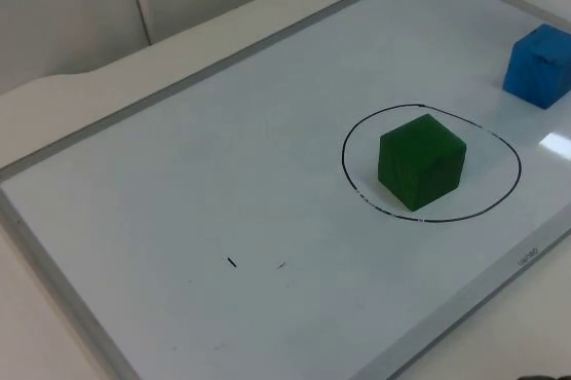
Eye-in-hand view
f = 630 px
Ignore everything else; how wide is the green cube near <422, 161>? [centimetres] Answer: ~7.6 cm
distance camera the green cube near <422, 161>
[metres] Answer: ~0.490 m
